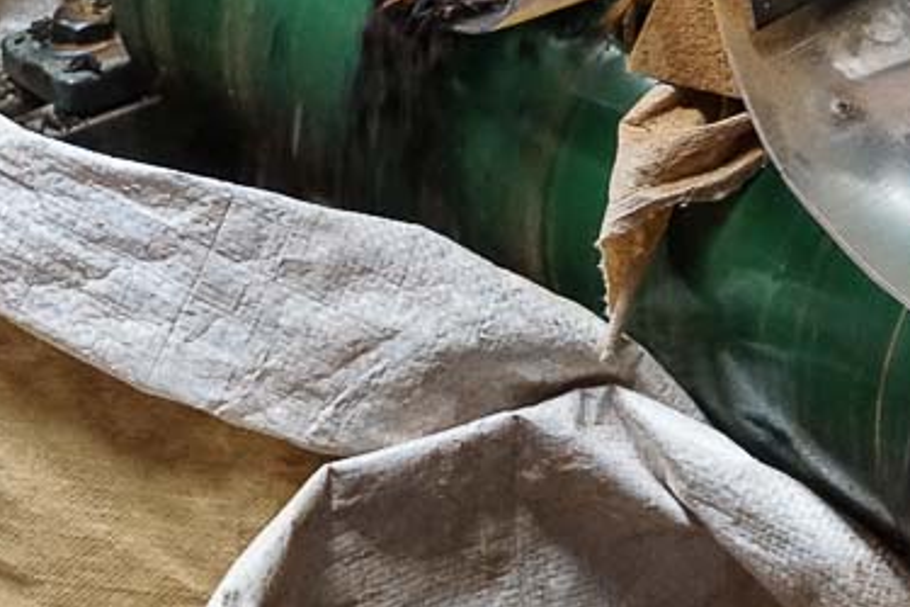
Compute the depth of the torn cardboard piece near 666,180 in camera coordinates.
1.79 meters
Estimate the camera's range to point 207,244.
1.80 meters
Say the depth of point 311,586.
1.78 meters
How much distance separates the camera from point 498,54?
1.87 meters
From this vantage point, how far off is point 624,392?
1.83 meters
